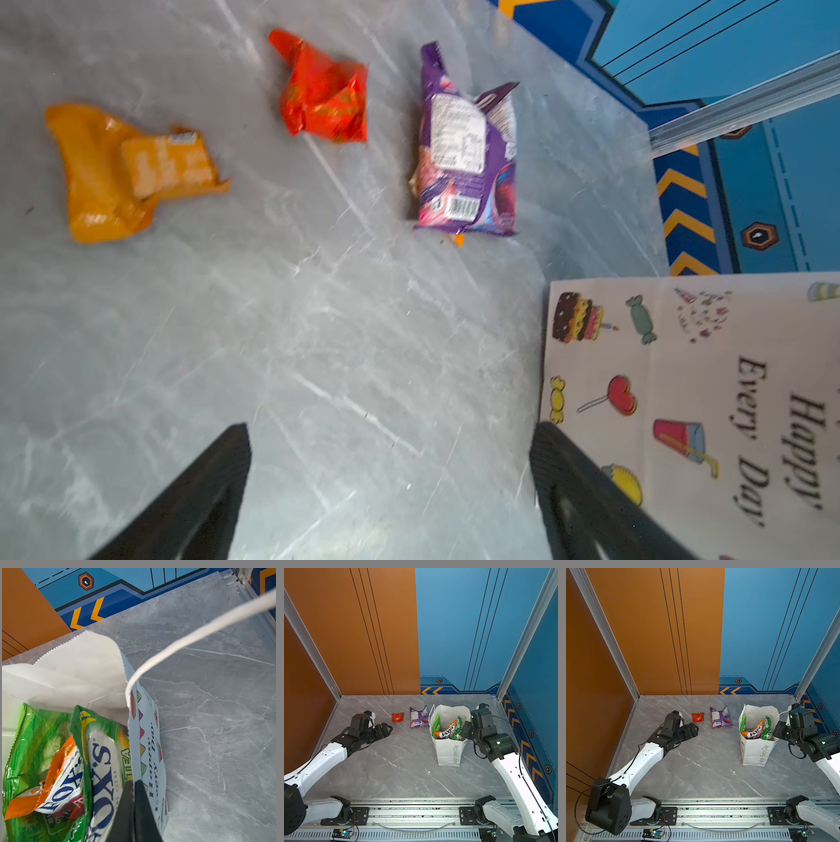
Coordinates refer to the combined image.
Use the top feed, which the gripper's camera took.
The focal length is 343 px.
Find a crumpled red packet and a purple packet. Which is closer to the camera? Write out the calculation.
Crumpled red packet: at (326, 93), depth ~ 24.9 cm
Purple packet: at (461, 159), depth ~ 29.4 cm
Depths: 24.9 < 29.4
Closer to the camera: crumpled red packet
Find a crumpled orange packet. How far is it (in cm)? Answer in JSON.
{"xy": [126, 170], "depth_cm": 18.8}
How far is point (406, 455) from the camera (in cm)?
26.7
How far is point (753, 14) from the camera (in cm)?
47.2
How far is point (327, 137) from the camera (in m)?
0.264
